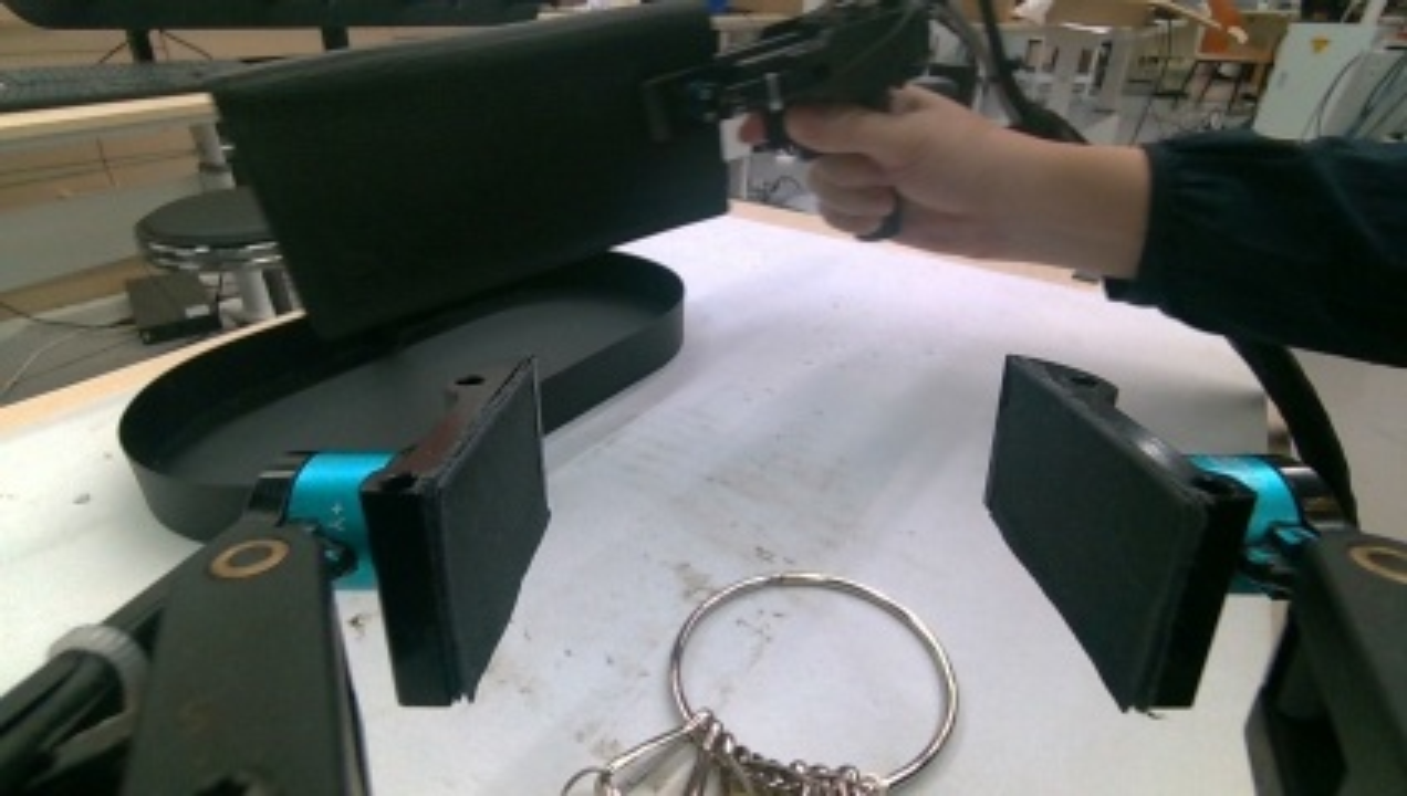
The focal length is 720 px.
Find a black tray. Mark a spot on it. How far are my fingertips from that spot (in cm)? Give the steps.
Where the fingertips would meet: at (769, 437), depth ≈ 11.2 cm
Black tray: at (280, 393), depth ≈ 37.1 cm
Ahead = object depth - fingertip depth = 37.1 - 11.2 = 25.9 cm
Right of the fingertips ≈ -22.9 cm
Down from the fingertips ≈ -0.8 cm
Straight-line distance = √(ahead² + right² + down²) = √(25.9² + (-22.9)² + (-0.8)²) = 34.6 cm
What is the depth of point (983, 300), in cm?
50.2
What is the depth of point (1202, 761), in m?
0.20
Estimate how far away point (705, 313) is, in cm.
47.1
